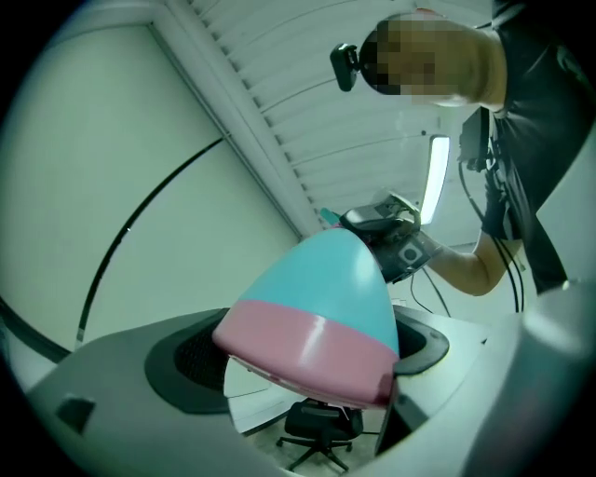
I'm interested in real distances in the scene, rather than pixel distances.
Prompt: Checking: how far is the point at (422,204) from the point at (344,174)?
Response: around 1.06 metres

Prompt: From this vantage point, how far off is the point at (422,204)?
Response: around 1.38 metres

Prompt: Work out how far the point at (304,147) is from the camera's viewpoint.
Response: around 1.51 metres

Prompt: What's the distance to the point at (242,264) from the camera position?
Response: around 1.35 metres

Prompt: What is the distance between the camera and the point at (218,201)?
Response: around 1.15 metres

